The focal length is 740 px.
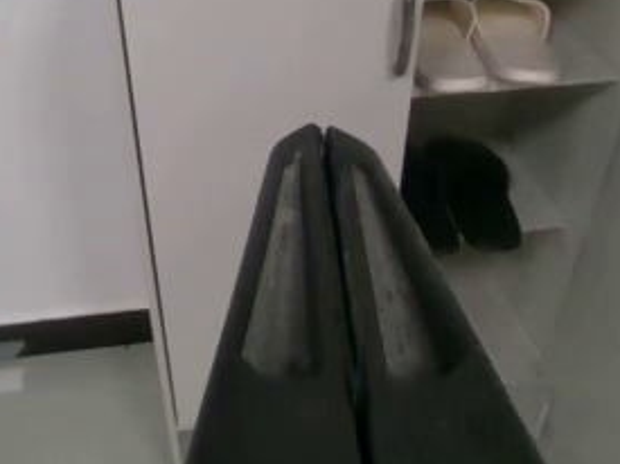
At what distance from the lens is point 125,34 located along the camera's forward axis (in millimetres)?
701

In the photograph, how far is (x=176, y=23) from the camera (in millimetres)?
717

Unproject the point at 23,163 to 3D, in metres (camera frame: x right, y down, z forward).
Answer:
(-0.455, -0.109, 1.142)

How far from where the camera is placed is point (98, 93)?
107.6 cm

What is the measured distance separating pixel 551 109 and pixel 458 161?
149mm

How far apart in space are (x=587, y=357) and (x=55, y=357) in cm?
90.2

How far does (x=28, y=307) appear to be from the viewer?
53.91 inches

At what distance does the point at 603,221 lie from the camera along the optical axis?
97.2 centimetres

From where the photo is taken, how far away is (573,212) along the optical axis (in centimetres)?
103.1

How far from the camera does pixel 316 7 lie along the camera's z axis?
0.73m

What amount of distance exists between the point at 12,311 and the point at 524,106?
973mm

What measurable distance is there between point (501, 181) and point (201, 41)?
1.779ft

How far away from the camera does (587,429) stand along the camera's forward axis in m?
1.11

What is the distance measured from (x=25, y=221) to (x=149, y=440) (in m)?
0.42

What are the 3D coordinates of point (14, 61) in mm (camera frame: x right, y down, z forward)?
(-421, -243, 1016)

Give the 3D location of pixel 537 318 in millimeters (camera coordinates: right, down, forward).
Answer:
(354, 134, 1192)

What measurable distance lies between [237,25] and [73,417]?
836 mm

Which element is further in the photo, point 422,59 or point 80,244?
point 80,244

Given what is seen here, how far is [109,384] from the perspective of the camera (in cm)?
133.0
